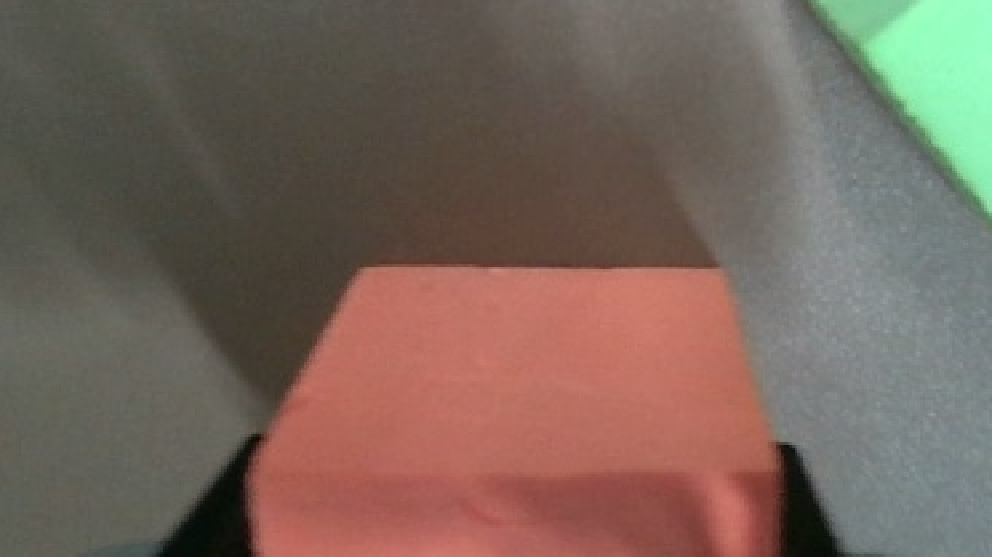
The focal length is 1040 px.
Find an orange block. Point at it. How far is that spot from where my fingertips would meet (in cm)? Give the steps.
Where the fingertips would meet: at (522, 516), depth ≈ 16.4 cm
Orange block: at (516, 465), depth ≈ 11.5 cm
Forward = object depth − fingertip depth = 11.5 − 16.4 = -4.9 cm
Right of the fingertips ≈ 0.2 cm
Down from the fingertips ≈ -2.4 cm
Total distance = √(forward² + right² + down²) = √((-4.9)² + 0.2² + (-2.4)²) = 5.5 cm
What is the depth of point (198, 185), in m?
0.172
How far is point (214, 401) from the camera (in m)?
0.183
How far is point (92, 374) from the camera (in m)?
0.181
